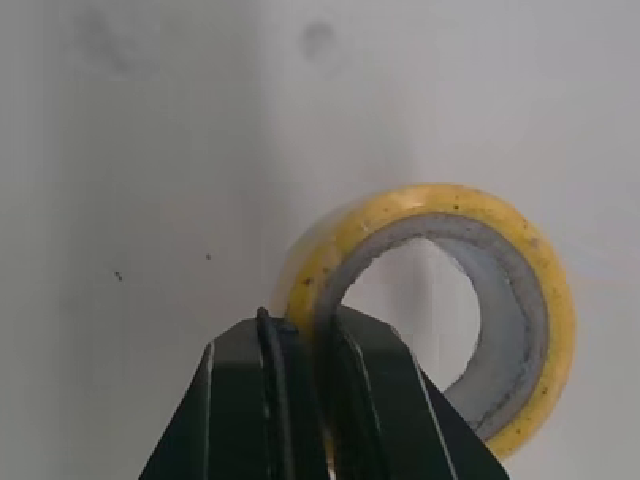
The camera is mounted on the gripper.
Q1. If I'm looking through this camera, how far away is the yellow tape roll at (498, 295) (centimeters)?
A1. 11.0 centimeters

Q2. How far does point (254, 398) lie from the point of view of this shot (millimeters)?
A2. 69 millimeters

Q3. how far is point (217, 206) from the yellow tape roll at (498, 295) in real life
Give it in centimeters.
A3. 6.6 centimeters

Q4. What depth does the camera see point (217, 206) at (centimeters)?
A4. 14.3 centimeters

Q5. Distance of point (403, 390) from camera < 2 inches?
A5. No

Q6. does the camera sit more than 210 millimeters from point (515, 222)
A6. No

